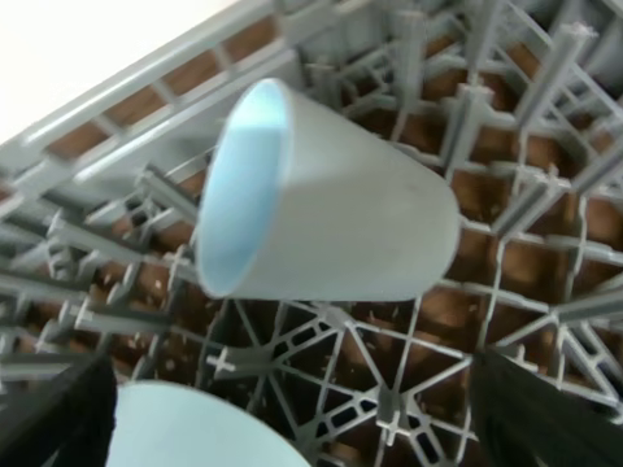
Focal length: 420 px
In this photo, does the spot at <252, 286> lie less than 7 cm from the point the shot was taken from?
No.

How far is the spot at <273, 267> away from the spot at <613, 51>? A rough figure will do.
25 cm or so.

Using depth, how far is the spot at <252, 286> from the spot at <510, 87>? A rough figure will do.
My estimate is 23 cm.

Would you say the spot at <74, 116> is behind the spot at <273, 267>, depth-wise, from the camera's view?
Yes.

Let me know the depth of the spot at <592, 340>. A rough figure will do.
I'd say 23 cm.

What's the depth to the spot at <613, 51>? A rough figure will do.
Its depth is about 25 cm.

